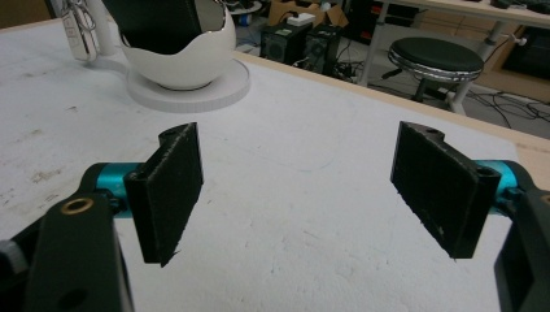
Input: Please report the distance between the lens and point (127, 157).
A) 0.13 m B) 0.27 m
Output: B
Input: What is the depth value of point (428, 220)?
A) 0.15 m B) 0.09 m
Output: B
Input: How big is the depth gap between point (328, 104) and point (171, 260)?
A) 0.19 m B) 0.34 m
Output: A
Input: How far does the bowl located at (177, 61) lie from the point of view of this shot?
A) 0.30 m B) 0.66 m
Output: A
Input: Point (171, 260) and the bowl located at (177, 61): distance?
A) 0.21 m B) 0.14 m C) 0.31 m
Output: A
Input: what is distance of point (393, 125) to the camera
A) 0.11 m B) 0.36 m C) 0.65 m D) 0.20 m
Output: B
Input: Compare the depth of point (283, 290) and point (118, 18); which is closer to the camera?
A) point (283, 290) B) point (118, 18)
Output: A
